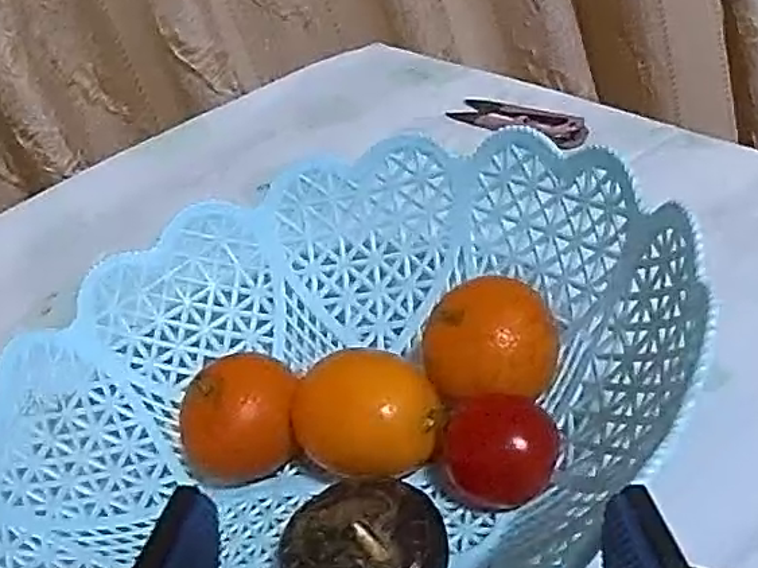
- the red fruit at (497, 444) span across: 2.8 cm
- the red fruit at (497, 444) camera range: 19.4 cm
- the light blue lattice basket at (63, 469) depth from viewpoint: 23.8 cm
